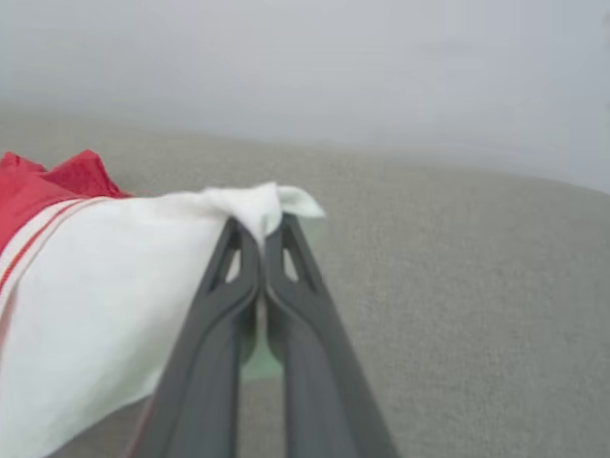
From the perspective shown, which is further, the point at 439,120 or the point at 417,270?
the point at 439,120

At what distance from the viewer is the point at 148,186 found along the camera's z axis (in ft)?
1.427

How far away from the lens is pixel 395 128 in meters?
0.636

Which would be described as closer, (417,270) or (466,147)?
(417,270)

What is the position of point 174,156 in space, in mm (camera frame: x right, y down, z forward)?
(-137, -76, 482)

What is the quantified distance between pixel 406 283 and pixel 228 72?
1.307 ft

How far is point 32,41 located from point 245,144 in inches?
15.46

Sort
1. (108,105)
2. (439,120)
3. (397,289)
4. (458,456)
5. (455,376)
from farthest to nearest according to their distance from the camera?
(108,105) > (439,120) > (397,289) > (455,376) > (458,456)

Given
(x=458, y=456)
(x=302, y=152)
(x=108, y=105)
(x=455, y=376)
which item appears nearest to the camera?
(x=458, y=456)

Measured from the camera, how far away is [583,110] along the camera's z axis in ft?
1.901

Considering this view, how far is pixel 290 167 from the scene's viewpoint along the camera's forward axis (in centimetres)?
47.3

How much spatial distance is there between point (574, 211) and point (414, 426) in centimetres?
27.6

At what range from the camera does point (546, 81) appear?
0.562m

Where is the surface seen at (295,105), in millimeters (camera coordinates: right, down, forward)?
(-13, -169, 638)

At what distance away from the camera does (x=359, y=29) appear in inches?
21.86

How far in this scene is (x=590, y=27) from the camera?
0.516 metres

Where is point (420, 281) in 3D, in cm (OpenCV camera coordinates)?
(8.6, 3.9, 37.1)

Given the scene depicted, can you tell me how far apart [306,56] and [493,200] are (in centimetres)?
28.8

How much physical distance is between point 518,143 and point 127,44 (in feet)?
1.745

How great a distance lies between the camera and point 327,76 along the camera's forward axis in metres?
0.601

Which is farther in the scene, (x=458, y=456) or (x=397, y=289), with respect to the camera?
(x=397, y=289)

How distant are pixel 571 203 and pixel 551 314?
15.4cm

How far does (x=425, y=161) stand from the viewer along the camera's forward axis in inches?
26.06
